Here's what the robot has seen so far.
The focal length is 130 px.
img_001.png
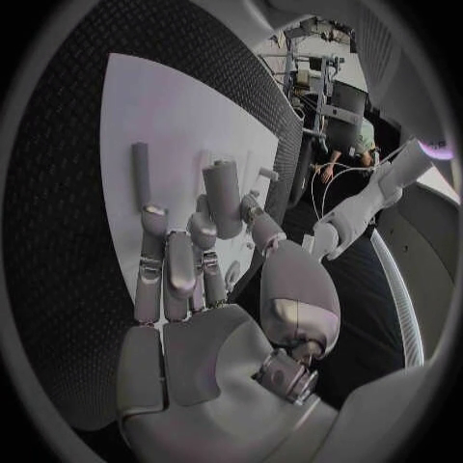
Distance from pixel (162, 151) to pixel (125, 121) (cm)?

4.4 cm or so.

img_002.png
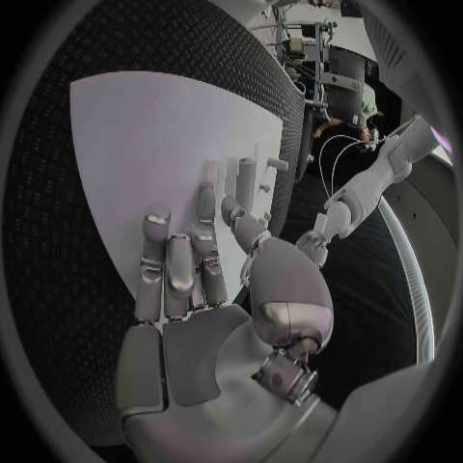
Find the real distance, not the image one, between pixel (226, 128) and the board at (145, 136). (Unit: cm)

My estimate is 9.6 cm.

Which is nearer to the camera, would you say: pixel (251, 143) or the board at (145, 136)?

I'd say the board at (145, 136).

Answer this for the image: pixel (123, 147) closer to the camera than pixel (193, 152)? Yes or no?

yes

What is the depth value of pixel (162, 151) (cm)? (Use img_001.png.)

Close to 11.2 cm.

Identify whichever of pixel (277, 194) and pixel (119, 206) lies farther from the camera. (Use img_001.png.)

Pixel (277, 194) is further away.

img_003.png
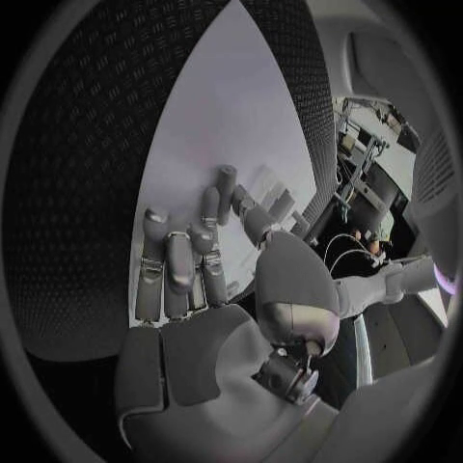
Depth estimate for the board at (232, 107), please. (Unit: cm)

I'd estimate 8.2 cm.

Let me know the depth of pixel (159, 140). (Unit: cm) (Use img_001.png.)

About 10.5 cm from the camera.

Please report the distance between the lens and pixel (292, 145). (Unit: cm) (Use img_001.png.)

That's 45.0 cm.

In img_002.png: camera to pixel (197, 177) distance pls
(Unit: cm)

I'd say 12.9 cm.

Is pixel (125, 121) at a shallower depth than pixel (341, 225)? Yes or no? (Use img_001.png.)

yes

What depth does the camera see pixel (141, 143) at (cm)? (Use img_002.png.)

Depth: 7.5 cm.

